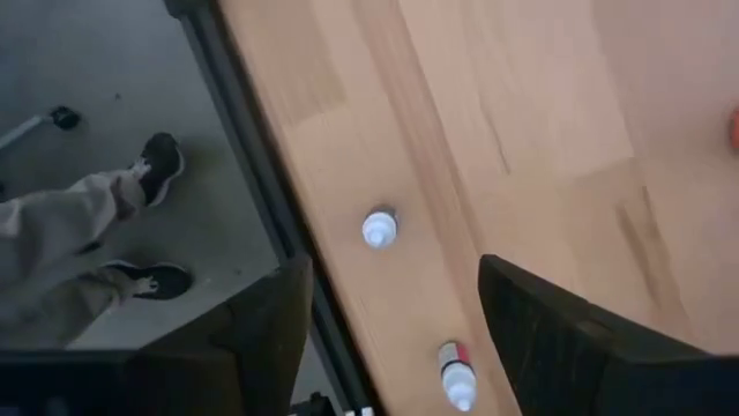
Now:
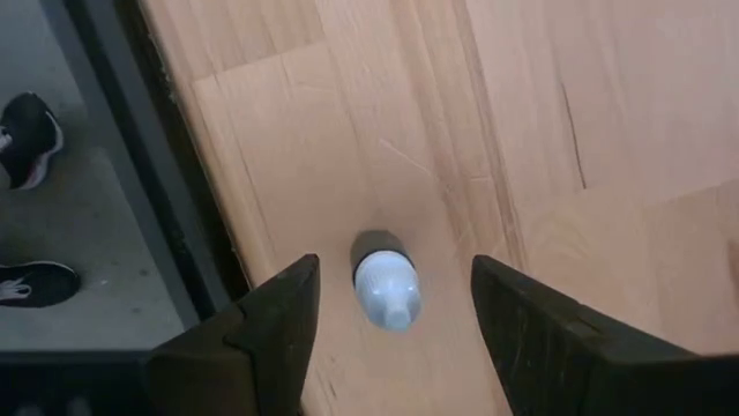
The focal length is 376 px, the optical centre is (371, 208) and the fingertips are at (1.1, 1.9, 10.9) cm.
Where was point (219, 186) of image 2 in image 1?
[298, 190]
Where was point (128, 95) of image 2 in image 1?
[248, 135]
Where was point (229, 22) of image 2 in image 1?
[297, 96]
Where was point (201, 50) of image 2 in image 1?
[283, 109]
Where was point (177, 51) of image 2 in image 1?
[271, 110]
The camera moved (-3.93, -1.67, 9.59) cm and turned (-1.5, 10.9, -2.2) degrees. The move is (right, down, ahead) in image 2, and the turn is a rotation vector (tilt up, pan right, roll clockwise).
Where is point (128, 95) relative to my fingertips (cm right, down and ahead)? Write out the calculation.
In image 1: (248, 135)
Lens distortion: small, but there's too little parallax to triangulate reliably
Depth by eye ≈ 11.9 cm
Right of the camera = (x − centre x) × depth ÷ focal length = (128 − 371) × 11.9 ÷ 376 = -7.7 cm
Down from the camera = (y − centre y) × depth ÷ focal length = (95 − 208) × 11.9 ÷ 376 = -3.6 cm
Offset = (right, down, depth) − fingertips = (-7.7, -3.6, 11.9) − (1.1, 1.9, 10.9) = (-8.8, -5.5, 1.0) cm
Between the fingers? no
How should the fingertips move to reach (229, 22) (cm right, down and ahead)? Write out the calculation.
In image 1: (297, 96)
Lens distortion: small
Without the rotation = (297, 96) rotated by (1.5, -10.9, 2.2) degrees = (223, 74)
Parallax in y = 74 − 22 = 52 px
Pixels from centre = 74 − 208 = -134 px
Depth = (focal length × move down − pixels from centre × move ahead) ÷ parallax = (376 × (-1.67) − (-134) × 9.59) ÷ 52 = (-627.92 − (-1285.06)) ÷ 52 = 657.14 ÷ 52 = 12.6 cm
Right of the camera = (x − centre x) × depth ÷ focal length = (229 − 371) × 12.6 ÷ 376 = -4.8 cm
Down from the camera = (y − centre y) × depth ÷ focal length = (22 − 208) × 12.6 ÷ 376 = -6.2 cm
Offset = (right, down, depth) − fingertips = (-4.8, -6.2, 12.6) − (1.1, 1.9, 10.9) = (-5.9, -8.1, 1.7) cm
Between the fingers? no
